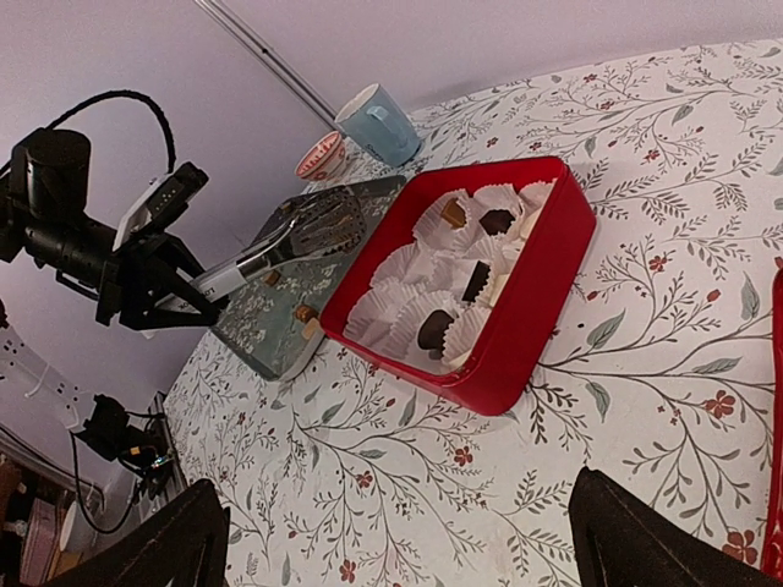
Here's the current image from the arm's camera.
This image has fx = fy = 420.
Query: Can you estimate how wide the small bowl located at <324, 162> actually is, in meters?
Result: About 0.093m, judging by the image.
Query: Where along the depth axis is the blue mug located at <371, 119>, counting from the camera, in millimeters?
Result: Estimated at 512mm.
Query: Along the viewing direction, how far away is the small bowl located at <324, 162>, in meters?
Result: Its depth is about 0.710m.
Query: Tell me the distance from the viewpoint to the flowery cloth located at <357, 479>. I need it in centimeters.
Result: 30.3cm from the camera.
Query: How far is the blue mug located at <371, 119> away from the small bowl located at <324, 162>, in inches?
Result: 8.6in or so.
